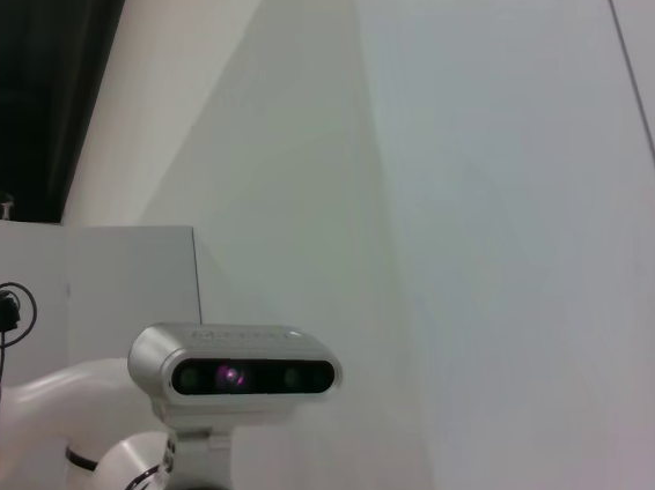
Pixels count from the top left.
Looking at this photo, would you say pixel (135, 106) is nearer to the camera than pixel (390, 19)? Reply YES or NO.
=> NO.
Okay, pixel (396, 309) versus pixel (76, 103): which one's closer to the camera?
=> When pixel (396, 309) and pixel (76, 103) are compared by distance to the camera, the closer is pixel (396, 309).
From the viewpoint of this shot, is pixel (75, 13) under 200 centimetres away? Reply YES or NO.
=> NO.
